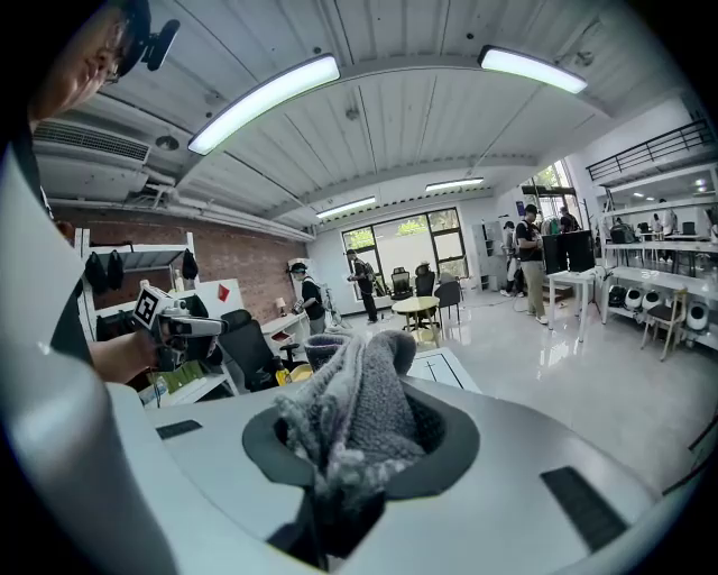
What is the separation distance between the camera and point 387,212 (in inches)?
183.46

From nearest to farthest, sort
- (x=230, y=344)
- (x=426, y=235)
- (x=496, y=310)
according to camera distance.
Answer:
1. (x=230, y=344)
2. (x=496, y=310)
3. (x=426, y=235)

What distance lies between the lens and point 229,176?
175.5 centimetres

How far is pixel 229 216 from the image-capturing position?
202.3cm

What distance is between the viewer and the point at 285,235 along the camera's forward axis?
3.83 meters

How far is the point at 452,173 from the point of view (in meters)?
3.12

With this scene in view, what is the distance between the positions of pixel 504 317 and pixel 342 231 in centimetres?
469.8

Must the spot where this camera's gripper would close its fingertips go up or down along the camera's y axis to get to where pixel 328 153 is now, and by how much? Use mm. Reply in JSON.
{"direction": "up", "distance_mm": 1978}

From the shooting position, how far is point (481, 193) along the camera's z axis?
13.599 feet

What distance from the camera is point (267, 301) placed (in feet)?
10.10

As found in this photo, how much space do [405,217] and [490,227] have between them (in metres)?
2.50

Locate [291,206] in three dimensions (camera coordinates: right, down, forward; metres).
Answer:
(-1.436, -1.649, 3.060)

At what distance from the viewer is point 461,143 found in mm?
2050

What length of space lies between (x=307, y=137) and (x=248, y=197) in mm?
1567

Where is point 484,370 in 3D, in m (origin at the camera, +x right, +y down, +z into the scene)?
(1.354, 0.912, 1.558)

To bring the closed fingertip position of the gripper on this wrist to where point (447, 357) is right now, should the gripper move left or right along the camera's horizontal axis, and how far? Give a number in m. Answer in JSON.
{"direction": "right", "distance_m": 0.405}

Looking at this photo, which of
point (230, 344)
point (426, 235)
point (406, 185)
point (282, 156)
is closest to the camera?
point (230, 344)

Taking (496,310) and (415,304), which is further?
(496,310)

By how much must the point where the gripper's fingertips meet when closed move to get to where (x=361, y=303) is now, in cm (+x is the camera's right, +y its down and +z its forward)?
(-2.7, 41.5, 505.2)

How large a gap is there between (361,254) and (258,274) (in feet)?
10.17

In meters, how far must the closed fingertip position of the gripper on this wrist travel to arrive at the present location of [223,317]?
1.91

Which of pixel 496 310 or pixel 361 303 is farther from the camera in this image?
pixel 361 303

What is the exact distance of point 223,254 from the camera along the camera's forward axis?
2.25 meters

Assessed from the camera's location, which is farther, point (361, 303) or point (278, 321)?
point (361, 303)

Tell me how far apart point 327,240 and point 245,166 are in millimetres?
3521

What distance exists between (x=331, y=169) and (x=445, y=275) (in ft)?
12.27

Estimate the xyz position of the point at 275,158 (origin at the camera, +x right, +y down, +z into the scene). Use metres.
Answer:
(-1.177, -1.743, 1.810)
